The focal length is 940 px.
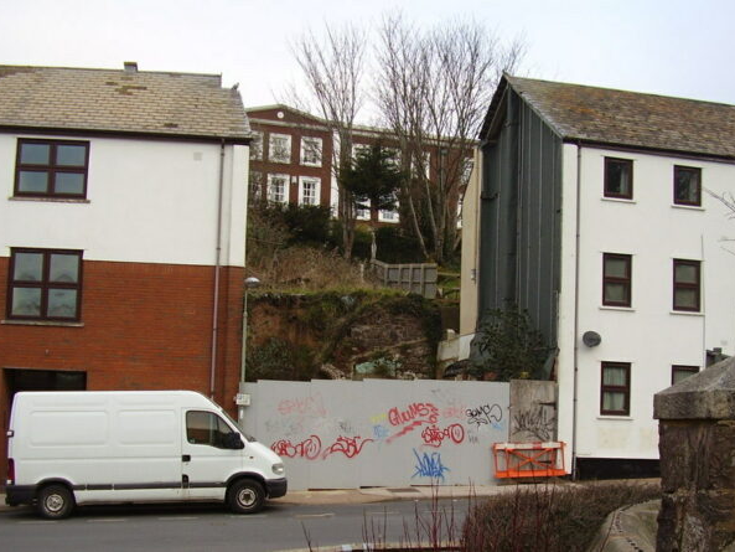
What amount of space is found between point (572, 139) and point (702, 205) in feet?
13.5

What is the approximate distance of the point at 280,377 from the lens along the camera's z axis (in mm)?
28512

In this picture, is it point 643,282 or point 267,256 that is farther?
point 267,256

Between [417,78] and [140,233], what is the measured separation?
82.8 feet

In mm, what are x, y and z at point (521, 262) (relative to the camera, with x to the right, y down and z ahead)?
(4482, -398, 27247)

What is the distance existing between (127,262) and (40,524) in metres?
6.96

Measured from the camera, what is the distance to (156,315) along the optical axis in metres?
21.4

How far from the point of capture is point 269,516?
16.8 meters

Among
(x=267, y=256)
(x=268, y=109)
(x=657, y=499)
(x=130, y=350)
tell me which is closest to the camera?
(x=657, y=499)

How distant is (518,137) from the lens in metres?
28.2

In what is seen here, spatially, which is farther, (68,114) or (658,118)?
(658,118)

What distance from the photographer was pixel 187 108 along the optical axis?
75.7 ft

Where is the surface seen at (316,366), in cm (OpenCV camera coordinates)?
(-159, 284, 2939)

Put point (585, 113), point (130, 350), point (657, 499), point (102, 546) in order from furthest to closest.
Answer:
point (585, 113) → point (130, 350) → point (102, 546) → point (657, 499)

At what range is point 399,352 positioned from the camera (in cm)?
3043

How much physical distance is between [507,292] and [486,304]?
2.36 m

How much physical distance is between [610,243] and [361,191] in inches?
807

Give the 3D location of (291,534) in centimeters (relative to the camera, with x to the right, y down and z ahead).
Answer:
(-116, 397, 1444)

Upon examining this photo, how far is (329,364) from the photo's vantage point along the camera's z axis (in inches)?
1157

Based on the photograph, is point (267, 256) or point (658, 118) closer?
point (658, 118)

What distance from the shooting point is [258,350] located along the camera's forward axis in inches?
1144

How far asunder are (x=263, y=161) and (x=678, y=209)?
2696cm

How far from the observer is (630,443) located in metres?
23.1
